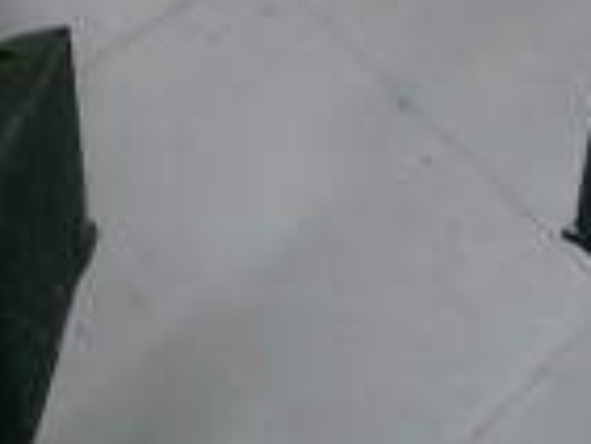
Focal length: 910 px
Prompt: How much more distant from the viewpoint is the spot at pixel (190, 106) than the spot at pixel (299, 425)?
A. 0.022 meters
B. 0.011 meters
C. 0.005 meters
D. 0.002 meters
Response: A.

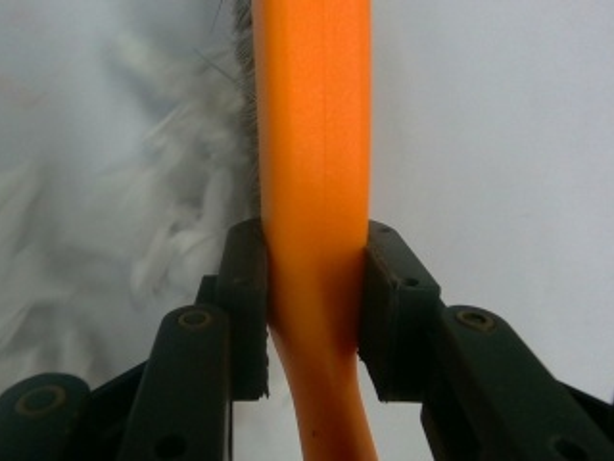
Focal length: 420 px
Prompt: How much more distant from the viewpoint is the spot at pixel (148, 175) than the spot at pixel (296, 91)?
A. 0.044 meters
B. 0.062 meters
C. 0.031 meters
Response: B.

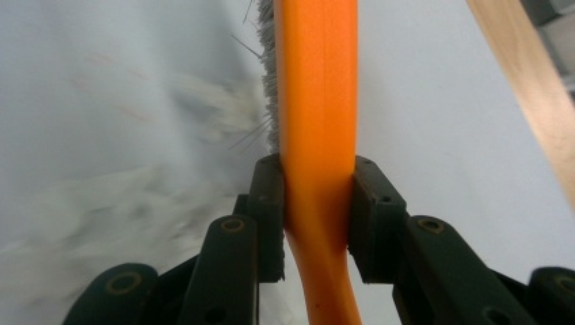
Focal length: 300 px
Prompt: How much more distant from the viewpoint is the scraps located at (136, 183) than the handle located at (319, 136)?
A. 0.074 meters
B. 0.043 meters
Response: A.

